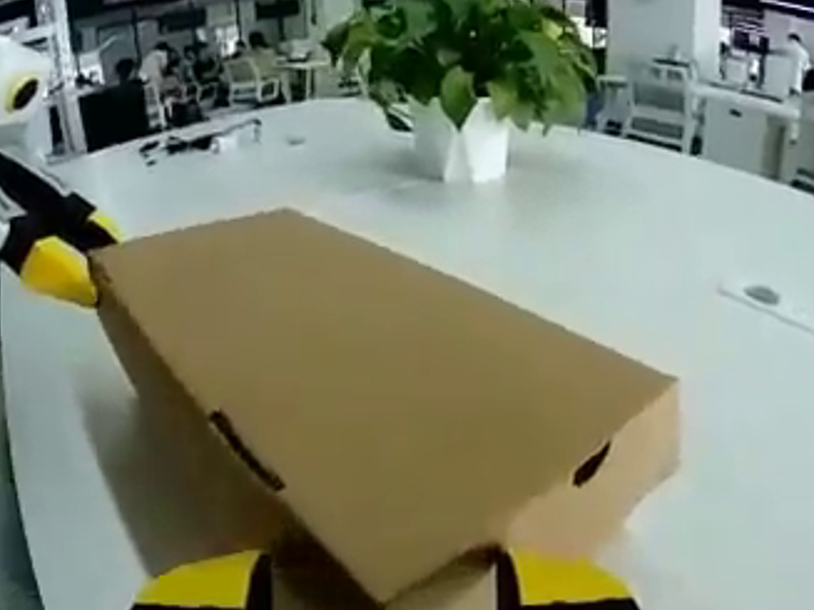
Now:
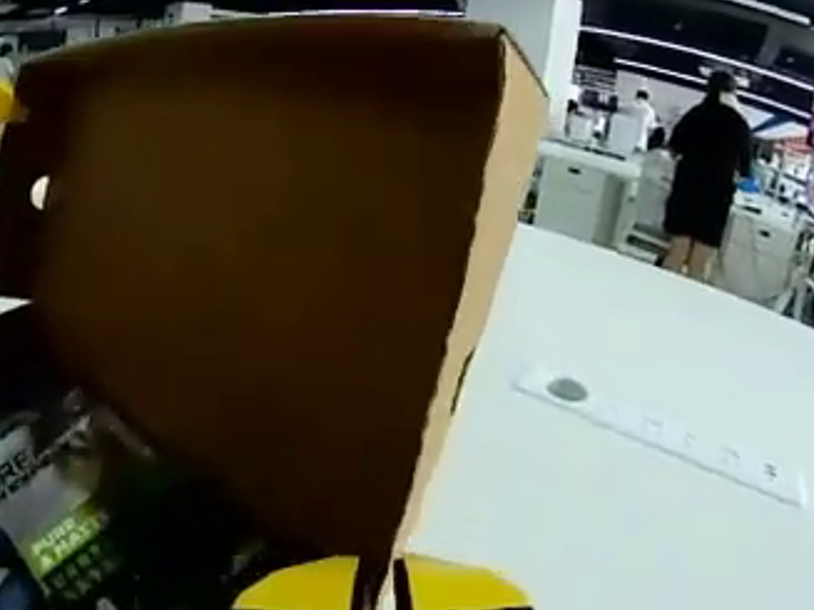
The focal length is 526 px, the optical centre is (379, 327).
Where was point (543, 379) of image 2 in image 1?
[741, 285]
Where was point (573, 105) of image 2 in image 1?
[725, 48]
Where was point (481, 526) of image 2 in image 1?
[708, 397]
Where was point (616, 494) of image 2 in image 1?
[811, 380]
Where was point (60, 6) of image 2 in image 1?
out of view
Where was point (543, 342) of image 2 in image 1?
[736, 258]
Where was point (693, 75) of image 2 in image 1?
out of view
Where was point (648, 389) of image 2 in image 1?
out of view
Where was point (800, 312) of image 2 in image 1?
out of view
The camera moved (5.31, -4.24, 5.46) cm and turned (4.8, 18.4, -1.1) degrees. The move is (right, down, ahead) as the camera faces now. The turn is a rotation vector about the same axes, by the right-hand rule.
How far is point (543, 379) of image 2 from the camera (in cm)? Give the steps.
Same point in image 1: (741, 285)
Lens distortion: too large to triangulate
Estimated depth ≈ 46.9 cm
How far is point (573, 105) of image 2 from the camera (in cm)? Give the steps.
Same point in image 1: (725, 48)
Lens distortion: too large to triangulate
Estimated depth ≈ 532.2 cm
